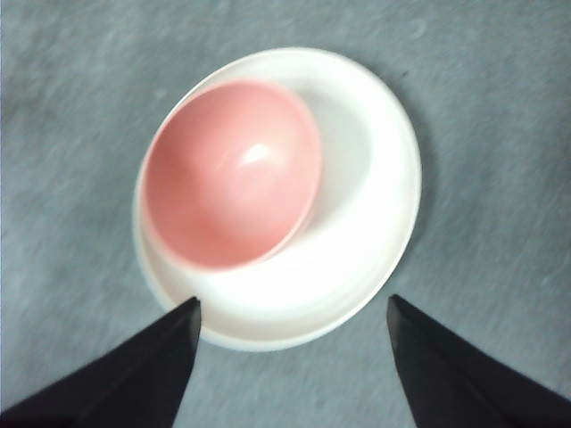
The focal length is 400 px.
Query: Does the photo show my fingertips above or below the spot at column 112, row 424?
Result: above
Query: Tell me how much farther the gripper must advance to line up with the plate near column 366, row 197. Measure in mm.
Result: 148 mm
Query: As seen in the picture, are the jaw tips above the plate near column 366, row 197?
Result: no
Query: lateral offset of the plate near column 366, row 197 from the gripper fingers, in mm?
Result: right: 48 mm
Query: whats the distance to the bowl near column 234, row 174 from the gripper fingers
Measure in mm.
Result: 196 mm
